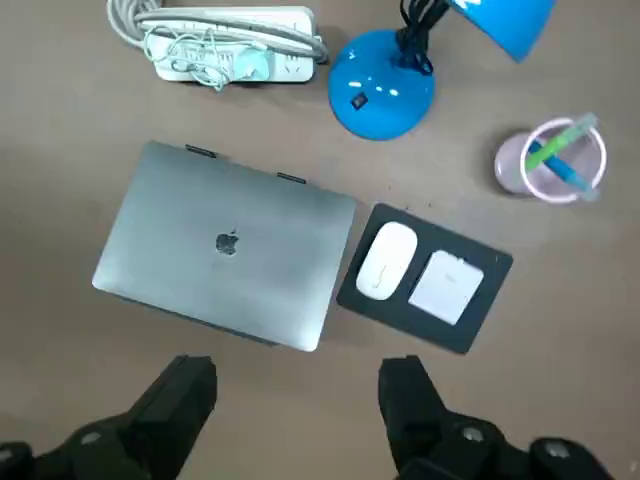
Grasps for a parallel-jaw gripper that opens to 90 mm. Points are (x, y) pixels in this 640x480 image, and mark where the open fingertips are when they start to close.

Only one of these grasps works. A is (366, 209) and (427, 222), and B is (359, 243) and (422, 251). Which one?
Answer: B

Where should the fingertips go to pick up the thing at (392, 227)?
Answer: [[361, 248], [410, 272]]

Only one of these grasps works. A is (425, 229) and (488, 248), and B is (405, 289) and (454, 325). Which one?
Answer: B

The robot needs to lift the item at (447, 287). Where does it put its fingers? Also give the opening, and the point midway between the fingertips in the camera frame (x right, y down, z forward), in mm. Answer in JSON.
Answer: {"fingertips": [[404, 294], [464, 312]], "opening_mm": 90, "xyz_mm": [160, 85, 554]}

